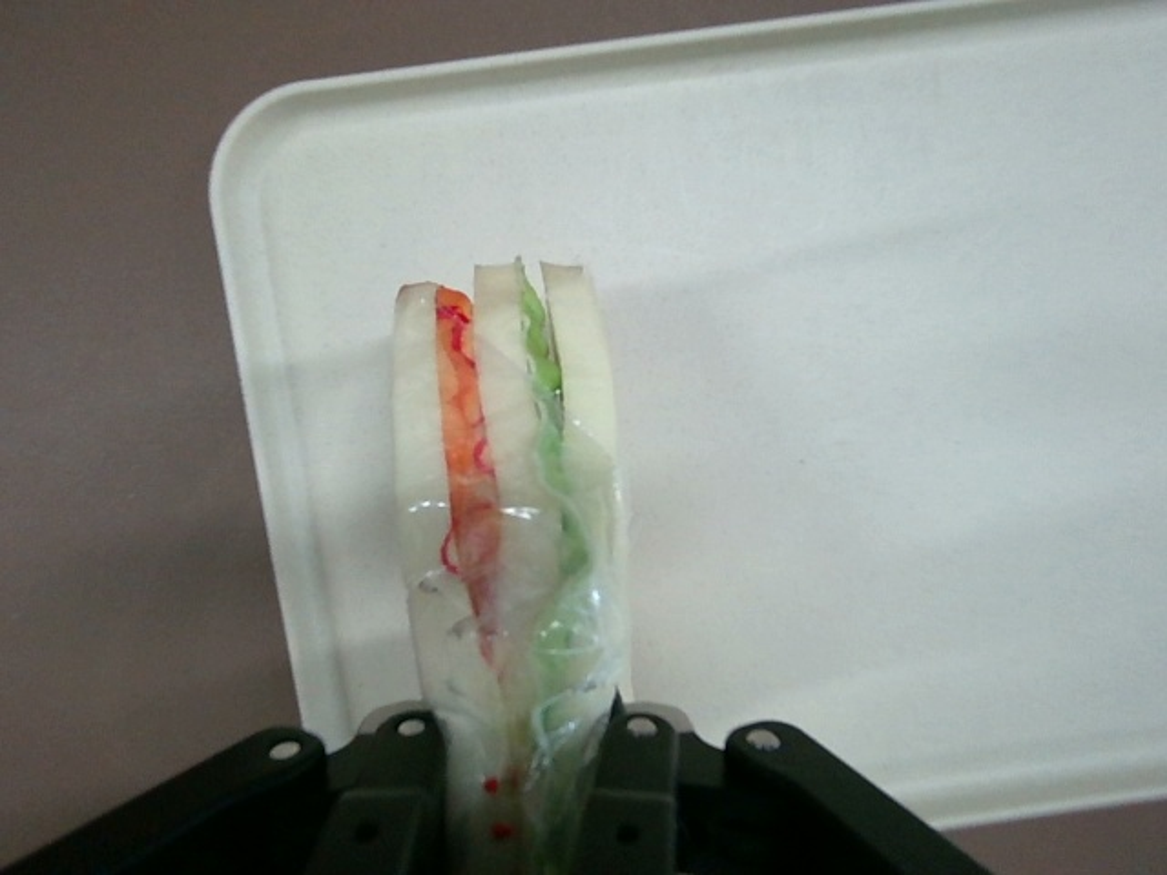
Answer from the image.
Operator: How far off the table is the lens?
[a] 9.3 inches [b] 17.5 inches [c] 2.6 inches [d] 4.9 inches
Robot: a
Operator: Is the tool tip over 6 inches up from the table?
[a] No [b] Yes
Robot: a
